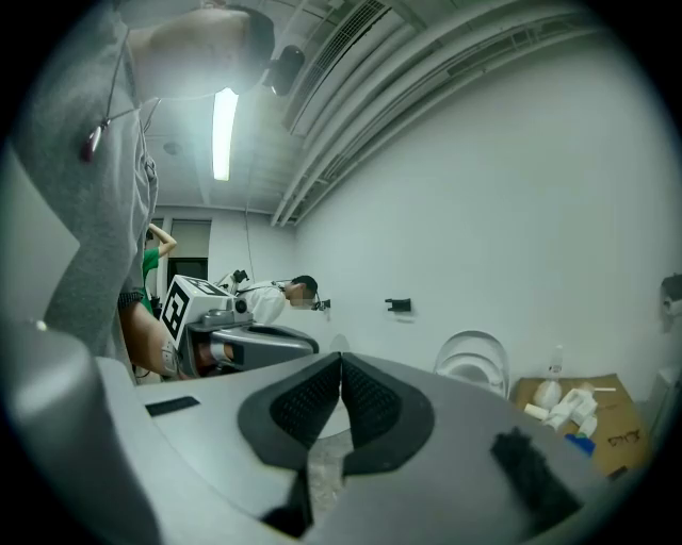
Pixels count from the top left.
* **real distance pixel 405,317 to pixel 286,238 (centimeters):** 245
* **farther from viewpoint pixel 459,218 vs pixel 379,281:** pixel 379,281
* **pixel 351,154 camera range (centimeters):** 149
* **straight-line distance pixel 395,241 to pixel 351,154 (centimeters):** 109
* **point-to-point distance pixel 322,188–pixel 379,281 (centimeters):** 150
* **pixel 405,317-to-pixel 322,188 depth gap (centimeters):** 88
